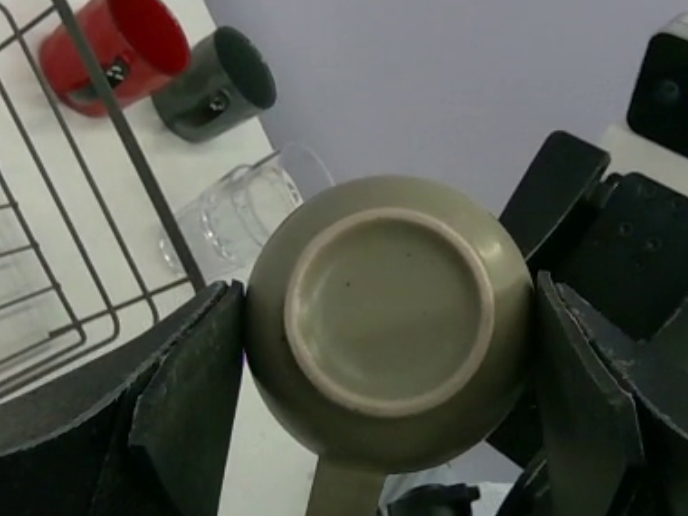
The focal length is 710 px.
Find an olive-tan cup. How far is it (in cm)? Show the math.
Pixel: (386, 339)
Opposite edges: (265, 401), (528, 325)
Apparent span = sqrt((528 - 265)^2 + (401 - 325)^2) = 274 px
Real span: about 5.6 cm
Distance = focal length * real span / apparent span = 710 * 5.6 / 274 = 14.5 cm
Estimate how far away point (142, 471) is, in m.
0.094
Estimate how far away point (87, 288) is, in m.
0.514
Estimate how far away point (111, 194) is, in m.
0.575
